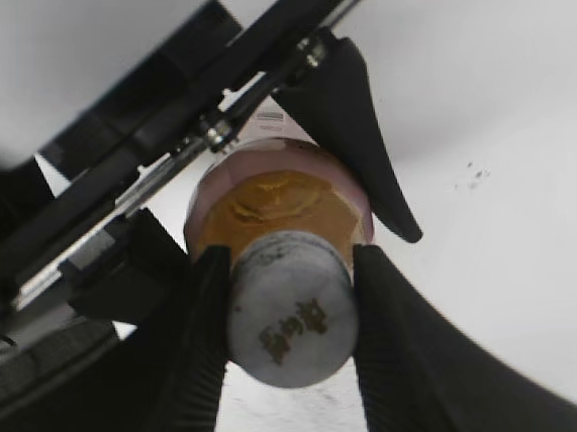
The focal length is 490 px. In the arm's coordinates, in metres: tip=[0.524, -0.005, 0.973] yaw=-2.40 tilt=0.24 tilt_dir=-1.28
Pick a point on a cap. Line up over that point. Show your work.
Cap: pixel (293, 310)
Going straight down, the gripper lands at: (293, 286)
Offset right in the picture ≈ -0.002 m
Offset up in the picture ≈ 0.005 m, after correcting for the viewing angle (in raw pixels, the point is below the landing spot)
Picture right, in the arm's axes = (cos(yaw), sin(yaw)) = (cos(-2.40), sin(-2.40)) = (-0.737, -0.675)
Picture up, in the arm's axes = (-sin(yaw), cos(yaw)) = (0.675, -0.737)
Move = offset right × picture right + offset up × picture up = -0.002 × (-0.737, -0.675) + 0.005 × (0.675, -0.737) = (0.005, -0.002) m
Goal = tip + move = (0.524, -0.005) + (0.005, -0.002) = (0.529, -0.007) m
Distance to move = √(0.005² + (-0.002)²) = 0.005 m
Lined up already (within 0.02 m)? 0.005 < 0.02, so yes
